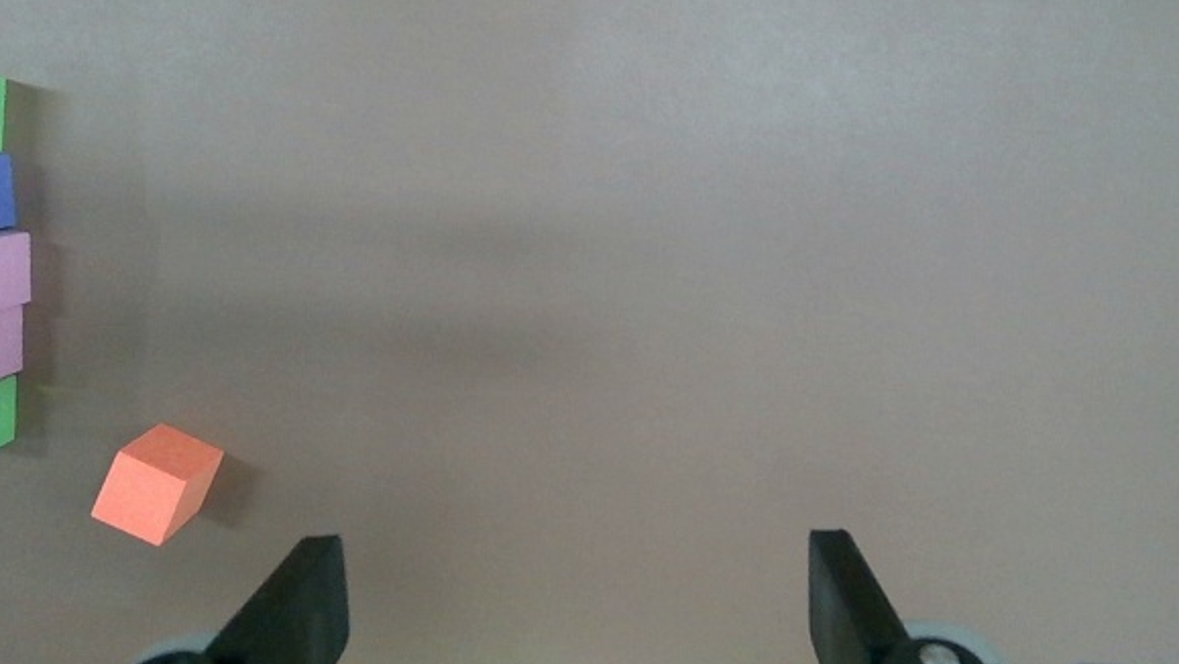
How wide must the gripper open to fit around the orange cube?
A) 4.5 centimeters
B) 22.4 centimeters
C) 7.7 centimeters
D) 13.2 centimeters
C
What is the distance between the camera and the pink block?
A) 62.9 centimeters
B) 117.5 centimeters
A
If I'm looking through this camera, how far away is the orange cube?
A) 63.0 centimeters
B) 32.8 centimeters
A
